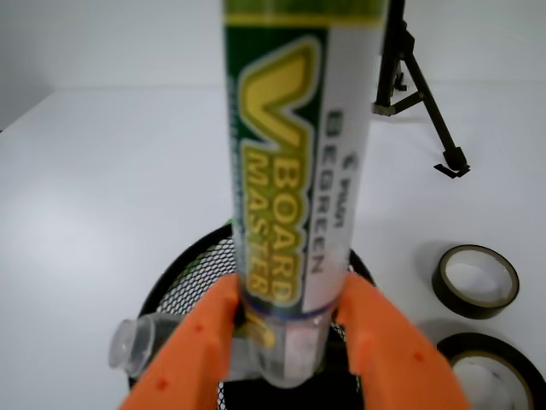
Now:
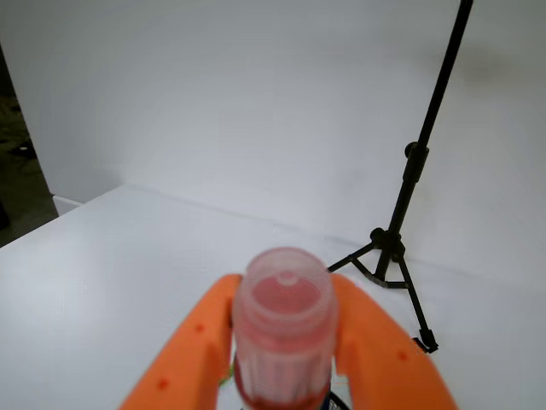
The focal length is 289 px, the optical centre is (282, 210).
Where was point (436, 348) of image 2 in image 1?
[467, 169]
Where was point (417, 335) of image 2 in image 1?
[441, 161]
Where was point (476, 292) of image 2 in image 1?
[514, 99]
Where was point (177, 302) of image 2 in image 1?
[132, 194]
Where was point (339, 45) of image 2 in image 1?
out of view
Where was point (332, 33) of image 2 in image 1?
out of view
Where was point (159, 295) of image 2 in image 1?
[110, 191]
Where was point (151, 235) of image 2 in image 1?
[93, 132]
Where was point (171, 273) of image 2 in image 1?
[123, 166]
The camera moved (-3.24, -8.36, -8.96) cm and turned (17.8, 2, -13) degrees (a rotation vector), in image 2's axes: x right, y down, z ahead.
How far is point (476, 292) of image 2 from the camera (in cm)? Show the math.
Same point in image 1: (514, 99)
Lens distortion: small
Without the rotation = (514, 99) rotated by (-17.8, -2, 13) degrees = (497, 244)
Disparity in y = 244 − 292 = -48 px
Pixels from centre = 244 − 210 = 34 px
Depth = (focal length × move down − pixels from centre × move ahead) / disparity = (289 × (-8.36) − 34 × (-8.96)) / (-48) = (-2416.04 − (-304.64)) / (-48) = -2111.4 / (-48) = 44.0 cm
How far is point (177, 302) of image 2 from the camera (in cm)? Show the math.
Same point in image 1: (132, 194)
Lens distortion: small
Without the rotation = (132, 194) rotated by (-17.8, -2, 13) degrees = (114, 249)
Disparity in x = 114 − 177 = -63 px
Pixels from centre = 114 − 282 = -168 px
Depth = (focal length × move right − pixels from centre × move ahead) / disparity = (289 × (-3.24) − (-168) × (-8.96)) / (-63) = (-936.36 − 1505.28) / (-63) = -2441.64 / (-63) = 38.8 cm
